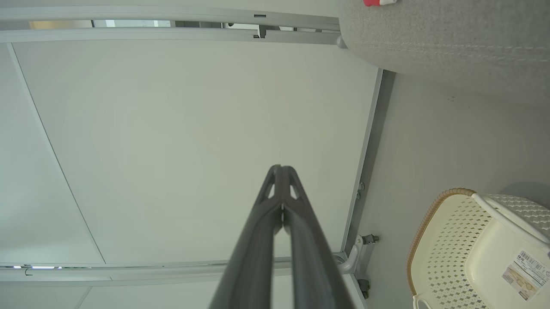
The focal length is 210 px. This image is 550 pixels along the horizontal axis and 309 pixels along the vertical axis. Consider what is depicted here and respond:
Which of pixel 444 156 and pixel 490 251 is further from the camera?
pixel 444 156

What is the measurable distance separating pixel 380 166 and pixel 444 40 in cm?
73.2

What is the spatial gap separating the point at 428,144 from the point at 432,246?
11.49 inches

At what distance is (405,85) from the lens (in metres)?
0.681

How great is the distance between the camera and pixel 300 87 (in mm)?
709

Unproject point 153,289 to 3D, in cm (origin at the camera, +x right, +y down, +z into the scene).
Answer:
(-52.1, 57.3, 87.6)

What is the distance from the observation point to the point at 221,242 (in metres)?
0.986

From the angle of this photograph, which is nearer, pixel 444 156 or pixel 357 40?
pixel 357 40

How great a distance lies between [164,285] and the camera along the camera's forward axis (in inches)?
34.92

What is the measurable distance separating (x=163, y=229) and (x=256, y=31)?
35.02 inches

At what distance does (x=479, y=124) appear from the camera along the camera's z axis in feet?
1.463

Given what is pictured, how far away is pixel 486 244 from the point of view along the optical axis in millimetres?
413

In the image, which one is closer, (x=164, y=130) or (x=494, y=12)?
(x=494, y=12)

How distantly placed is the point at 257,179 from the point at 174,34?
568 mm

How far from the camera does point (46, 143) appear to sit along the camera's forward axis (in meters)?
0.727

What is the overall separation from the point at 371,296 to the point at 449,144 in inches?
29.78

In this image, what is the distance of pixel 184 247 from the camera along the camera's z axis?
38.82 inches

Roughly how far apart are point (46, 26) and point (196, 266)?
1058 millimetres

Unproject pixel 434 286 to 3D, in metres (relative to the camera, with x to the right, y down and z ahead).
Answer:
(0.354, 0.292, 0.453)

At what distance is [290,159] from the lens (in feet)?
2.692

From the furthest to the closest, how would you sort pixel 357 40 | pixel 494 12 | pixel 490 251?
1. pixel 490 251
2. pixel 357 40
3. pixel 494 12

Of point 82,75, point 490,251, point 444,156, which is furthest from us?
point 82,75

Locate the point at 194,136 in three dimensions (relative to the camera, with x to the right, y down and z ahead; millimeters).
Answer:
(-292, -66, 760)
